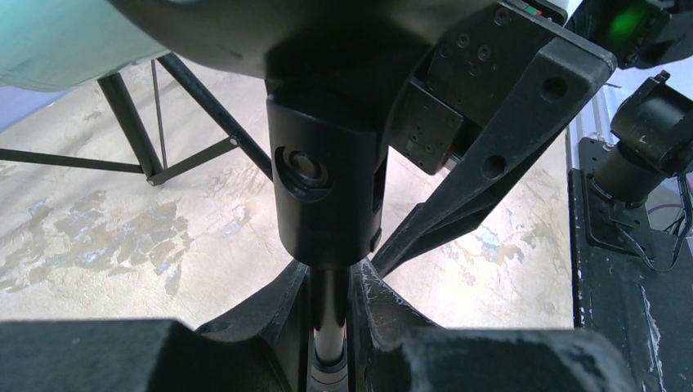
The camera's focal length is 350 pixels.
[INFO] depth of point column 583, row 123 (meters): 0.553
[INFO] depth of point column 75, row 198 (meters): 0.385
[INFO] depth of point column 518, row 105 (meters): 0.122
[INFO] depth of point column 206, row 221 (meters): 0.379
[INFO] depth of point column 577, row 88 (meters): 0.108
